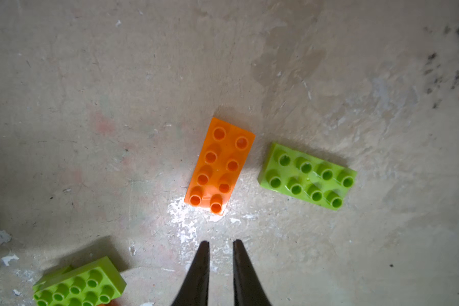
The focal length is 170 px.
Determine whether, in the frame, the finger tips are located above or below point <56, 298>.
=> Above.
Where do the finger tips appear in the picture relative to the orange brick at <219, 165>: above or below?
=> Below.
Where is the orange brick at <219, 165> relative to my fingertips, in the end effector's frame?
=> 0.1 centimetres to the left, 2.5 centimetres up, 4.3 centimetres forward.
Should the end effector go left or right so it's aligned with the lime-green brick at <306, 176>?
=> right
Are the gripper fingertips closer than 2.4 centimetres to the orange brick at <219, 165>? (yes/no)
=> No.
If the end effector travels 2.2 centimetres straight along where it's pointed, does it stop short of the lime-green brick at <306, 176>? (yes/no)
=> Yes.
